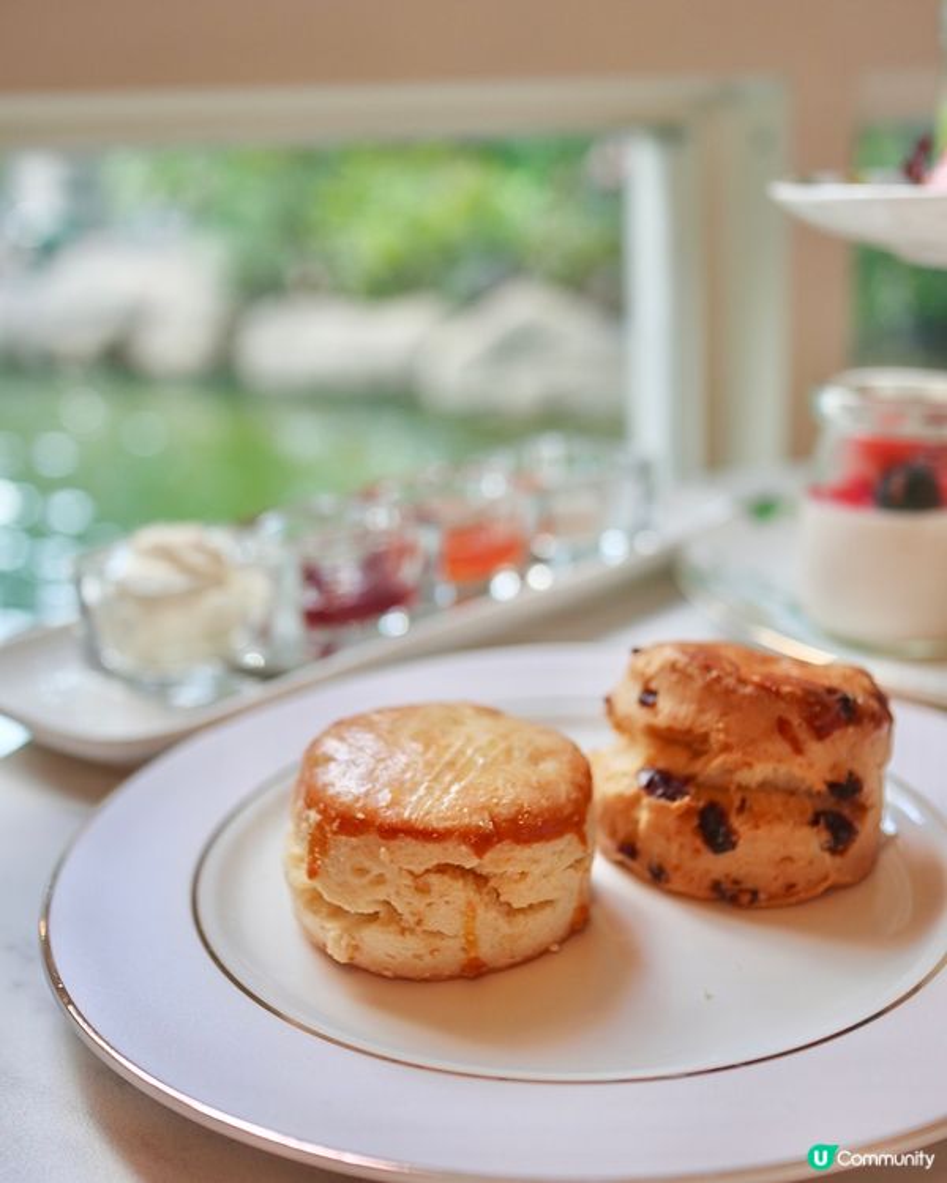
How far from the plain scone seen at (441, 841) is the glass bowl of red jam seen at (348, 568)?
16.3 centimeters.
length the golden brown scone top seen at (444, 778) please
5.8 centimeters.
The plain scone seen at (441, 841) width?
5.4 centimeters.
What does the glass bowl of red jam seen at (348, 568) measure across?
5.3 centimeters.
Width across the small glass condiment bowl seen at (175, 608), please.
5.1 centimeters.
